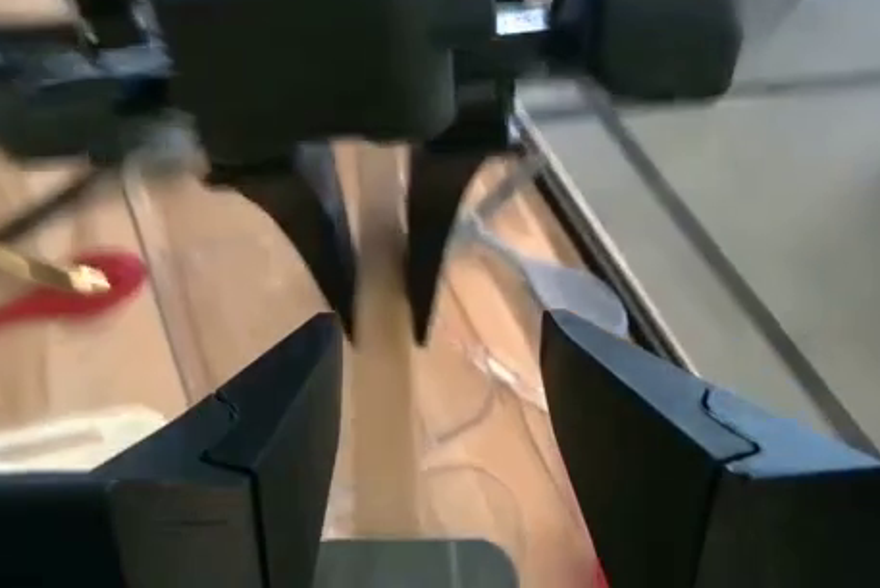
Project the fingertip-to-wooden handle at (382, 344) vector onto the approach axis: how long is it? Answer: 2.8 inches.
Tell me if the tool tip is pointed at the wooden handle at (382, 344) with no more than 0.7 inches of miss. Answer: No.
